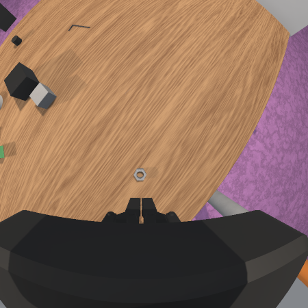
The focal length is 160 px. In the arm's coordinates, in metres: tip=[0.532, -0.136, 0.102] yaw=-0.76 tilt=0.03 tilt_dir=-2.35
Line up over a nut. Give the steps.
Nut: at (137, 177)
Spot straight below the gripper: (141, 174)
Offset right in the picture ≈ -0.006 m
Offset up in the picture ≈ -0.003 m
Picture right, in the arm's axes = (cos(yaw), sin(yaw)) = (cos(-0.76), sin(-0.76)) = (0.725, -0.689)
Picture up, in the arm's axes = (-sin(yaw), cos(yaw)) = (0.689, 0.725)
Move = offset right × picture right + offset up × picture up = -0.006 × (0.725, -0.689) + (-0.003) × (0.689, 0.725) = (-0.006, 0.002) m
New position = tip + move = (0.532, -0.136) + (-0.006, 0.002) = (0.526, -0.134) m
Length of the move = √((-0.006)² + 0.002²) = 0.006 m
Already lined up (within 0.02 m)? 0.006 < 0.02, so yes
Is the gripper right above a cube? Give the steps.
Cube: at (42, 96)
Spot straight below the gripper: (141, 174)
Offset right in the picture ≈ -0.181 m
Offset up in the picture ≈ 0.144 m
Picture right, in the arm's axes = (cos(yaw), sin(yaw)) = (cos(-0.76), sin(-0.76)) = (0.725, -0.689)
Picture up, in the arm's axes = (-sin(yaw), cos(yaw)) = (0.689, 0.725)
Move = offset right × picture right + offset up × picture up = -0.181 × (0.725, -0.689) + 0.144 × (0.689, 0.725) = (-0.032, 0.229) m
New position = tip + move = (0.532, -0.136) + (-0.032, 0.229) = (0.500, 0.093) m
Length of the move = √((-0.032)² + 0.229²) = 0.231 m
Lined up (within 0.02 m)? 0.231 ≥ 0.02, so no
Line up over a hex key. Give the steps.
Hex key: at (78, 26)
Spot straight below the gripper: (141, 174)
Offset right in the picture ≈ -0.143 m
Offset up in the picture ≈ 0.323 m
Picture right, in the arm's axes = (cos(yaw), sin(yaw)) = (cos(-0.76), sin(-0.76)) = (0.725, -0.689)
Picture up, in the arm's axes = (-sin(yaw), cos(yaw)) = (0.689, 0.725)
Move = offset right × picture right + offset up × picture up = -0.143 × (0.725, -0.689) + 0.323 × (0.689, 0.725) = (0.119, 0.333) m
New position = tip + move = (0.532, -0.136) + (0.119, 0.333) = (0.651, 0.197) m
Length of the move = √(0.119² + 0.333²) = 0.354 m
Already lined up (within 0.02 m)? 0.354 ≥ 0.02, so no
